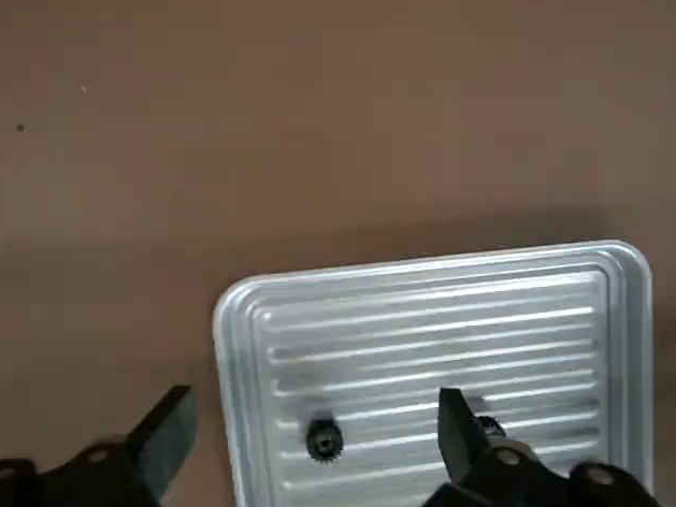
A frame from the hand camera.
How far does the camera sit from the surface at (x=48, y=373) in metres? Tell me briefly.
The depth of the surface at (x=48, y=373) is 0.238m.
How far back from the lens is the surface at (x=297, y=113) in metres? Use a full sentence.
The estimated depth of the surface at (x=297, y=113) from the camera is 0.233m.
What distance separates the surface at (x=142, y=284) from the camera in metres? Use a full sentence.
The distance between the lens and the surface at (x=142, y=284) is 0.237m.
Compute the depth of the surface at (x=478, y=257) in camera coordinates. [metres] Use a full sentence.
The picture puts the surface at (x=478, y=257) at a depth of 0.238m.
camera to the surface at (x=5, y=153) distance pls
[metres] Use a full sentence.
The surface at (x=5, y=153) has a depth from the camera of 0.224m.
